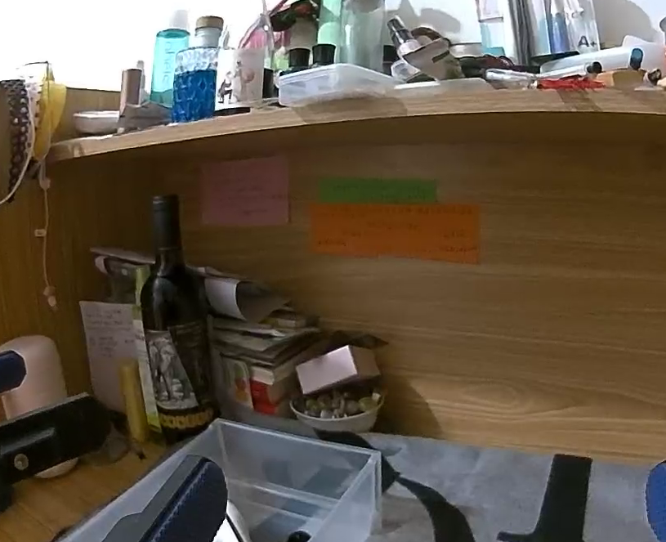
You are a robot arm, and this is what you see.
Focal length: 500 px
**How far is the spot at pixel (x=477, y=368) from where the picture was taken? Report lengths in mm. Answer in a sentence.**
By my estimate, the spot at pixel (x=477, y=368) is 548 mm from the camera.

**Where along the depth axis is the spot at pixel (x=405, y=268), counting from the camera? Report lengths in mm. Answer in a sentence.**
The distance from the camera to the spot at pixel (x=405, y=268) is 573 mm.

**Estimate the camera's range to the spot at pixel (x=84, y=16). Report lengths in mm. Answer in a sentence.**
The distance from the camera to the spot at pixel (x=84, y=16) is 832 mm.

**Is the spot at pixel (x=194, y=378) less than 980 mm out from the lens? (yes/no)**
Yes.

